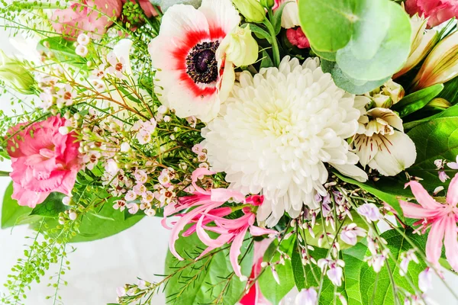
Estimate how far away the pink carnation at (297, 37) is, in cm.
39.7
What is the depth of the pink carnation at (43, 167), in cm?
38.3
